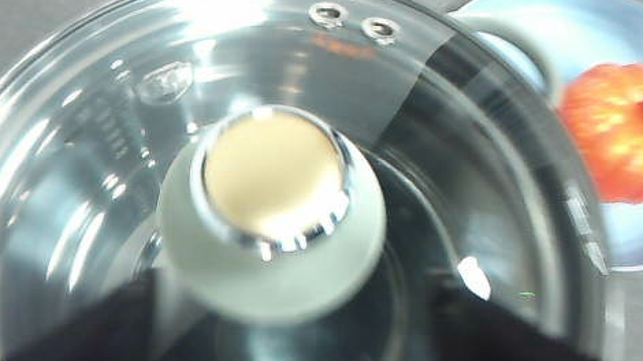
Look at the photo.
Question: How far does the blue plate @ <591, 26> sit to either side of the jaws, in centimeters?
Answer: Right 21.2 cm

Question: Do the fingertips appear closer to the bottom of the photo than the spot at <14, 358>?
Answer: No

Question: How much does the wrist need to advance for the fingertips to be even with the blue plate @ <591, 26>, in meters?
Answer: Roughly 0.334 m

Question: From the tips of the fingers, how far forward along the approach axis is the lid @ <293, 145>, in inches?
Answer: Roughly 1.9 in

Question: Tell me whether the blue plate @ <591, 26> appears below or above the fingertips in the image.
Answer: Above

